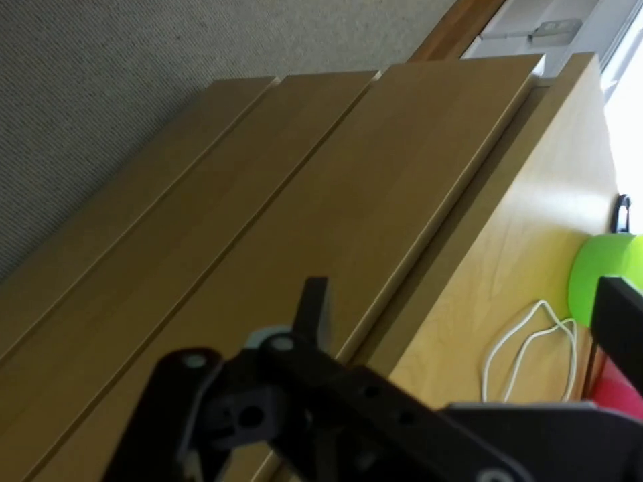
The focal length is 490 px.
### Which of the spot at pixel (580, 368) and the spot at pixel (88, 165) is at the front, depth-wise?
spot at pixel (580, 368)

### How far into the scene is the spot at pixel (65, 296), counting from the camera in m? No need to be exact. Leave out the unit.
0.65

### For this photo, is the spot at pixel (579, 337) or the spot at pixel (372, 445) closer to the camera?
spot at pixel (372, 445)

